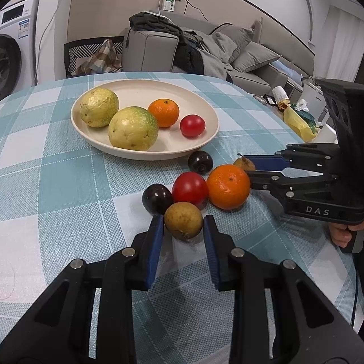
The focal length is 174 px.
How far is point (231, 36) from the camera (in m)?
1.006
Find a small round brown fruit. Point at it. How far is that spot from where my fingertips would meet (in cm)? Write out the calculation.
Where the fingertips would meet: at (182, 219), depth: about 13.1 cm
Small round brown fruit: at (183, 224), depth: about 11.4 cm
Forward = object depth - fingertip depth = 11.4 - 13.1 = -1.7 cm
Right of the fingertips: about 0.1 cm
Down from the fingertips: about -0.1 cm
Distance = sqrt(forward^2 + right^2 + down^2) = sqrt((-1.7)^2 + 0.1^2 + (-0.1)^2) = 1.7 cm
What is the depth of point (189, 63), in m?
0.835
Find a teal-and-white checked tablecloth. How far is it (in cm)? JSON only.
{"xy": [47, 181], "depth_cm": 13.2}
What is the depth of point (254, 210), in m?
0.170
